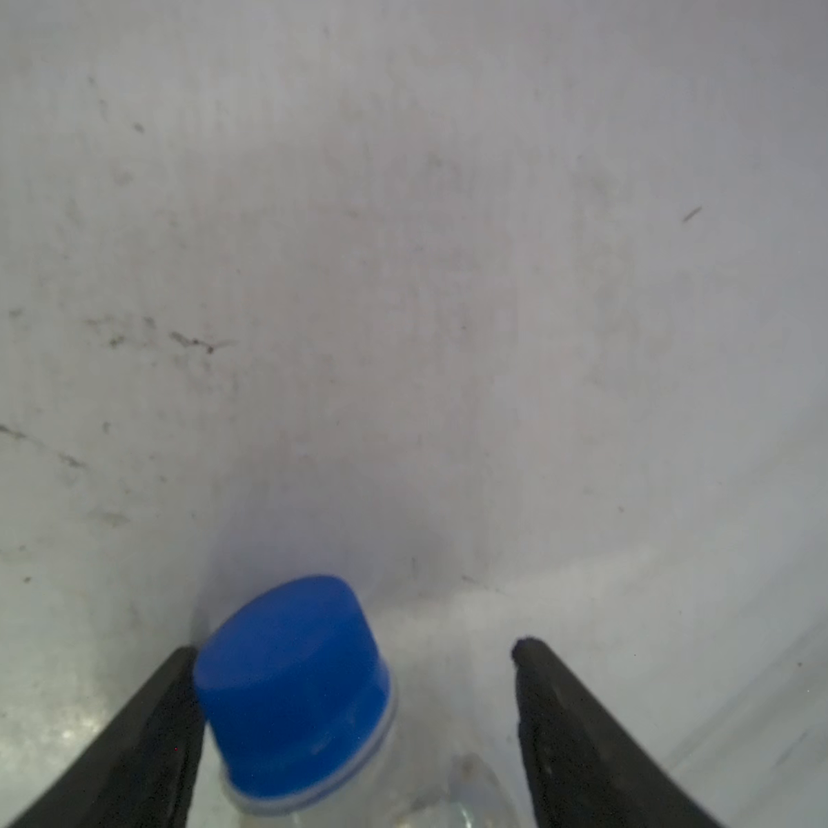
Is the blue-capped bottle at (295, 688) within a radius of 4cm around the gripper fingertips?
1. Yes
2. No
1
